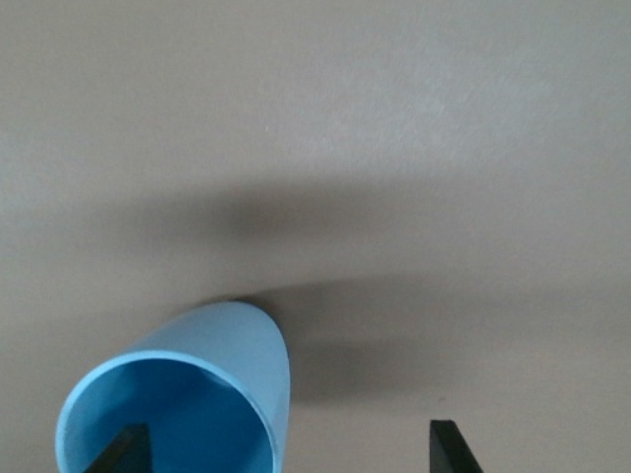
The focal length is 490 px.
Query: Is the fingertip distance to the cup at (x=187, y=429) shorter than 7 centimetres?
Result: No.
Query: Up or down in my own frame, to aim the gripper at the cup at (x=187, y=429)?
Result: Down.
